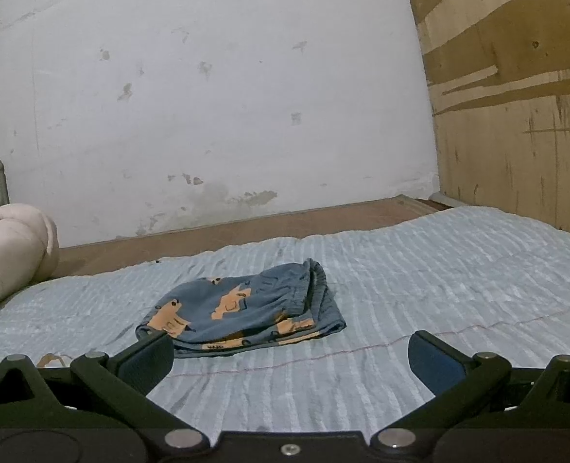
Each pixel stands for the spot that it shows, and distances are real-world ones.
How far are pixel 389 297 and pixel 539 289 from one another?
0.20 metres

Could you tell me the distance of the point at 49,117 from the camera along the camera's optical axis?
1.58 meters

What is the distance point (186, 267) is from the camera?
2.453 ft

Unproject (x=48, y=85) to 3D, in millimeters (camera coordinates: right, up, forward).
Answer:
(-1273, 798, 1538)

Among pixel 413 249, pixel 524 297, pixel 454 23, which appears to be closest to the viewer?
pixel 524 297

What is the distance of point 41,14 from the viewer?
144.4 cm

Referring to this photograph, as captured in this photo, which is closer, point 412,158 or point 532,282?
point 532,282

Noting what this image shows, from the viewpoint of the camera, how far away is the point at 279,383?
11.35 inches

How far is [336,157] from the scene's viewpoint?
5.167 ft

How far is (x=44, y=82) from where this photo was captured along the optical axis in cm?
153.6

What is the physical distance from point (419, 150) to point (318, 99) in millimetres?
510

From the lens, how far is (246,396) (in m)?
0.28

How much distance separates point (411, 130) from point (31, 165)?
1982 millimetres

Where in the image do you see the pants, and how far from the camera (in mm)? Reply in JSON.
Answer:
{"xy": [246, 309], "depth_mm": 423}

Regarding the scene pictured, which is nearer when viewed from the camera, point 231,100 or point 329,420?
point 329,420

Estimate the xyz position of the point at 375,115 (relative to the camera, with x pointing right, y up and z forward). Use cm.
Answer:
(40.0, 51.9, 152.6)

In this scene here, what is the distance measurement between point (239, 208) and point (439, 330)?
1.38 metres

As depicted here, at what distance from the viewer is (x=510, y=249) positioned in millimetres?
507
